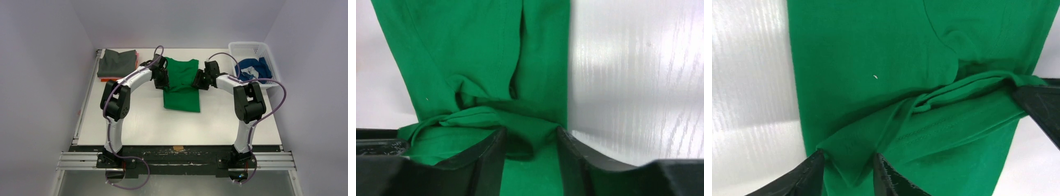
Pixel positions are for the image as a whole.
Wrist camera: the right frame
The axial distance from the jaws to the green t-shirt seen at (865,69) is 0.05 metres.
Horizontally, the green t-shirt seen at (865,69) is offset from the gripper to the right.
